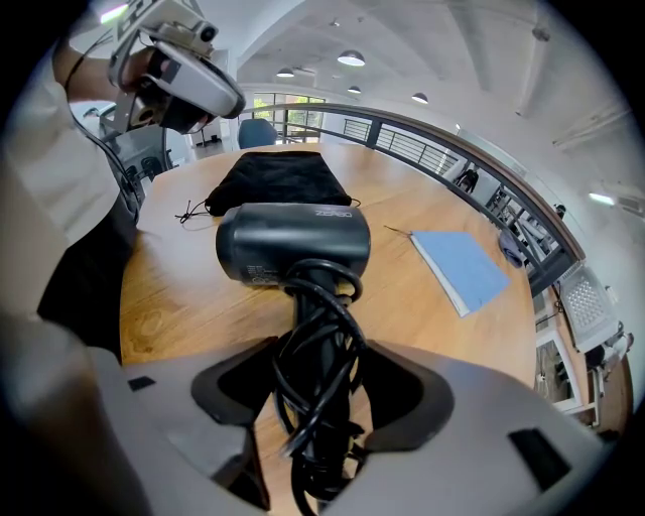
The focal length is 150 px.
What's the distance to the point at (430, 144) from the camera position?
The point at (430, 144) sits about 354.0 cm away.
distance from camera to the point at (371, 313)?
About 14.2 cm.
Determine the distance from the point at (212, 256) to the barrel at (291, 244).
Roughly 12.7 cm.
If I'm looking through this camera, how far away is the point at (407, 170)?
Approximately 53.9 cm.
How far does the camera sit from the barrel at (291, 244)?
I'd say 9.9 cm.
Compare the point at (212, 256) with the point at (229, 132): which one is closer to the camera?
The point at (212, 256) is closer.
